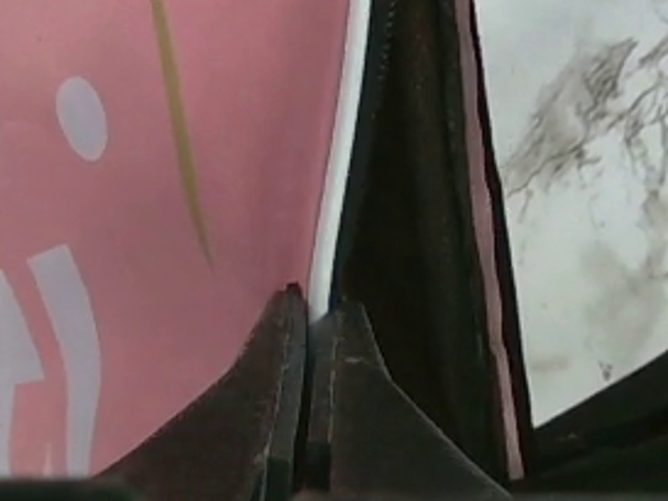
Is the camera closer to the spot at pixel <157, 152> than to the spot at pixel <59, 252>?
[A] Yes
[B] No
[A]
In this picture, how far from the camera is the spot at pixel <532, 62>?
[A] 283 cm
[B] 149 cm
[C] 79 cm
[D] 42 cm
[D]
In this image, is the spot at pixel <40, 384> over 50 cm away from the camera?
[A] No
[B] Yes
[A]
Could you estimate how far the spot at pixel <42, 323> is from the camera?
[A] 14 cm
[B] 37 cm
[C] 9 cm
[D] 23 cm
[D]
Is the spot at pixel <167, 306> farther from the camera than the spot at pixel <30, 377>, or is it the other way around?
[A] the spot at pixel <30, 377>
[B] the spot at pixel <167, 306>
[A]
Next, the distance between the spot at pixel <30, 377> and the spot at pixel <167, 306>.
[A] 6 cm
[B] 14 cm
[A]
